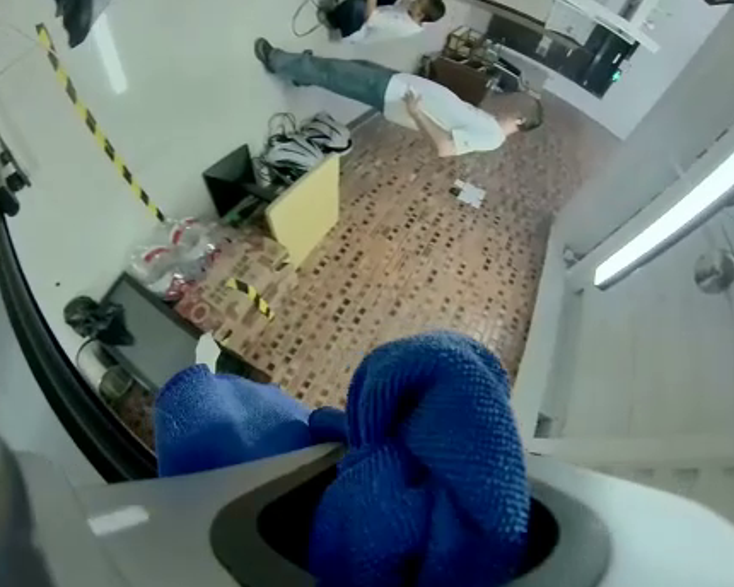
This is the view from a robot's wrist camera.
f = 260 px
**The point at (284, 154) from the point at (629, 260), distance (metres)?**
2.54 m

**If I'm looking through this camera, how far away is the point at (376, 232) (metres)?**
2.14 m

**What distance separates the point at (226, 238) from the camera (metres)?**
1.58 m

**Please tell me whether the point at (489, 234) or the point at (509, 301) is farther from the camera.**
the point at (489, 234)

